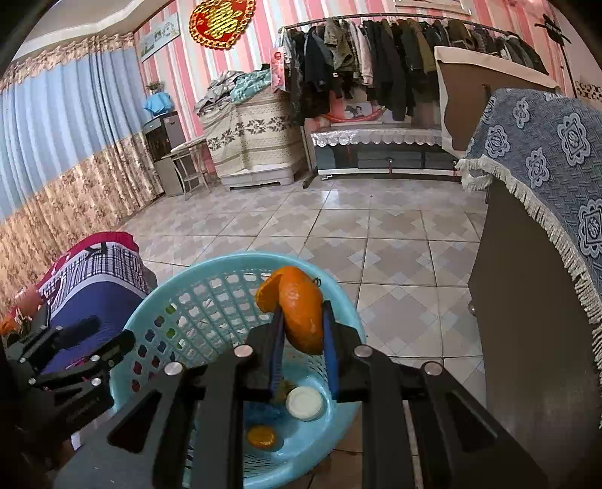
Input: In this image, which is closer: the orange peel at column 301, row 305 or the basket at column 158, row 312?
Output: The closer one is the orange peel.
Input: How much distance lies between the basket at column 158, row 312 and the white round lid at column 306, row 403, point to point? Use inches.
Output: approx 10.0 inches
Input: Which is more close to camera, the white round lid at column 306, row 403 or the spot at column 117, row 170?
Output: The white round lid at column 306, row 403.
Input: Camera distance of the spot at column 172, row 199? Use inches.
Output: Looks like 95.0 inches.
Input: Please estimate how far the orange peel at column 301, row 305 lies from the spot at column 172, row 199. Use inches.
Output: Around 111.5 inches, point to point.
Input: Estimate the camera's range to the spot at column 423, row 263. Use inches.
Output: 35.1 inches or so.
